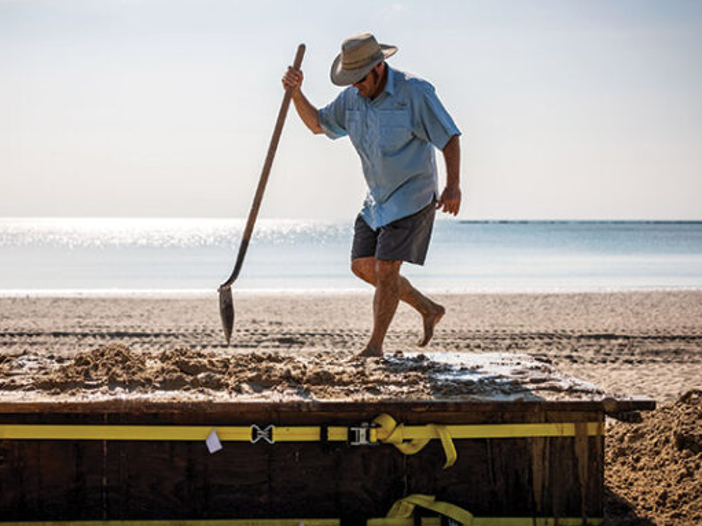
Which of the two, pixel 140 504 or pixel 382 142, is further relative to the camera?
pixel 382 142

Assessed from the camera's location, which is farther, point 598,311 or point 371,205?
point 598,311

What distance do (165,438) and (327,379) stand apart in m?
0.78

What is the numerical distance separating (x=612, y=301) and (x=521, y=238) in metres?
57.5

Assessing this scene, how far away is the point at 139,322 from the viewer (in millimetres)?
12357

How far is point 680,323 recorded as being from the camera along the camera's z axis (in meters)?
12.6

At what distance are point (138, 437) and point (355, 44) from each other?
2.30 metres

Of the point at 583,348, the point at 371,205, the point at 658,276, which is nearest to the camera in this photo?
the point at 371,205

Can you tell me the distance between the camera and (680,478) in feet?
12.8

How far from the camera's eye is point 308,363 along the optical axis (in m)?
4.03

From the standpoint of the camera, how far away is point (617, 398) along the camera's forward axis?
330 centimetres

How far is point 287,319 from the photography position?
1288 centimetres

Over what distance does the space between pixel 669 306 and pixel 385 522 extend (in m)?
13.4

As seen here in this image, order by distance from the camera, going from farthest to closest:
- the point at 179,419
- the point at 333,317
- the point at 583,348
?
the point at 333,317 > the point at 583,348 > the point at 179,419

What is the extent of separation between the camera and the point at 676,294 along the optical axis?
60.4 feet

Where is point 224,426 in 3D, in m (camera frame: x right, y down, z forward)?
(-0.49, 0.63, 3.13)

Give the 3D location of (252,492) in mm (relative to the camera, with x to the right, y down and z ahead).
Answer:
(-388, 901, 3187)

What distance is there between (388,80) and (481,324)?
27.8ft

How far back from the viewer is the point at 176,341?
10269mm

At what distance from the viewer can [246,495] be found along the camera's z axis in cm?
319

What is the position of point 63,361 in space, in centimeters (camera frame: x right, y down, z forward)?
(-143, 49, 398)

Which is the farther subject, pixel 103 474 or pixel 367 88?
pixel 367 88

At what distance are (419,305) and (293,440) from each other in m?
1.86
